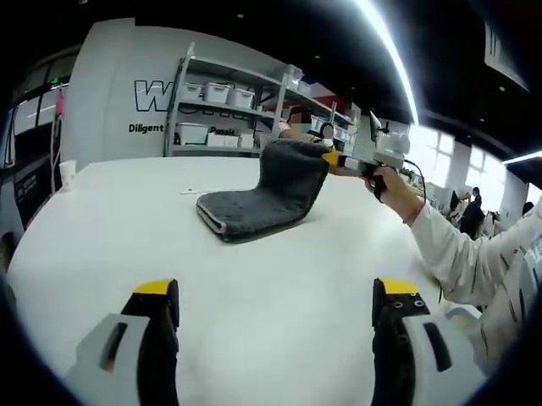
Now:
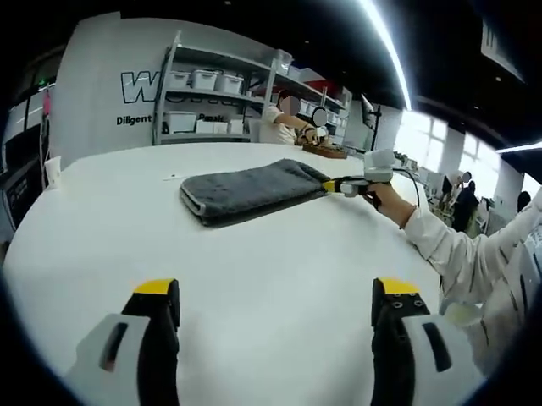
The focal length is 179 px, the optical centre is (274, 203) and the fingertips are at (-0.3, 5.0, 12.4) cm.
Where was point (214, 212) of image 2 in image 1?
[234, 231]
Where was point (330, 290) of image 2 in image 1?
[337, 301]
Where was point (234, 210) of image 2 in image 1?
[251, 229]
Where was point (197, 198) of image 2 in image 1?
[216, 216]
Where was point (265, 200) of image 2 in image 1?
[278, 219]
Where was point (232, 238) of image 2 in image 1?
[249, 255]
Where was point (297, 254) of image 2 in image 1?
[309, 269]
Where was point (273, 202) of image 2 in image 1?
[285, 221]
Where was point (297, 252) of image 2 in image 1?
[309, 267]
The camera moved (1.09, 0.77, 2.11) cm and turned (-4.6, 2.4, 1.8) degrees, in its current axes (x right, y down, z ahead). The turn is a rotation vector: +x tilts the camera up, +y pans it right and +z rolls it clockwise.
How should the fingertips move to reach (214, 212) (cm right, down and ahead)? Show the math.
Match in image 1: (234, 231)
Lens distortion: too large to triangulate
Depth ≈ 25.0 cm
Right of the camera ≈ -8.8 cm
Down from the camera ≈ 1.4 cm
Offset = (right, down, depth) - fingertips = (-8.8, 1.4, 25.0) - (-0.3, 5.0, 12.4) = (-8.5, -3.6, 12.6) cm
Between the fingers? no
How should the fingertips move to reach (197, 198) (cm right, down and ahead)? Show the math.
Match in image 1: (216, 216)
Lens distortion: too large to triangulate
Depth ≈ 27.0 cm
Right of the camera ≈ -12.4 cm
Down from the camera ≈ -0.8 cm
Offset = (right, down, depth) - fingertips = (-12.4, -0.8, 27.0) - (-0.3, 5.0, 12.4) = (-12.1, -5.8, 14.6) cm
Between the fingers? no
